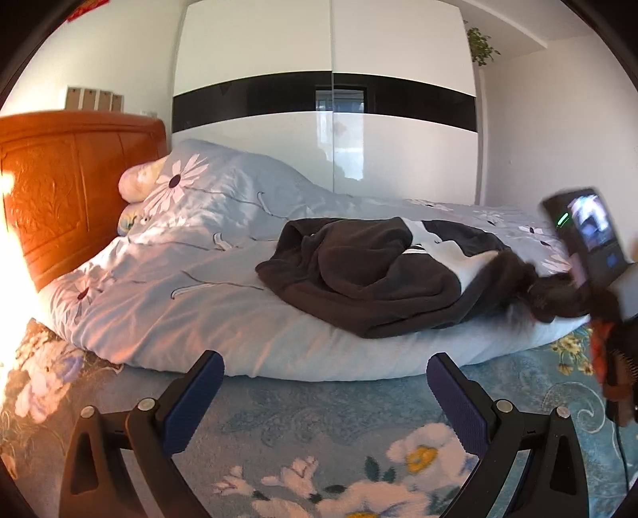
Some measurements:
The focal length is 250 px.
Input: Quick one: depth of the spot at column 238, row 79? (in metres)
Output: approximately 1.059 meters
Input: Quick one: depth of the spot at column 287, row 354? (in metres)
Output: approximately 0.220 meters
Input: Quick one: depth of the spot at column 442, row 237? (in metres)
Output: approximately 0.435 meters
Input: Quick one: depth of the spot at column 412, row 184? (in metres)
Output: approximately 1.407 meters
Input: Quick one: depth of the spot at column 487, row 188? (in metres)
Output: approximately 2.503 meters
Input: Quick one: depth of the spot at column 207, row 146? (in metres)
Output: approximately 0.691 meters
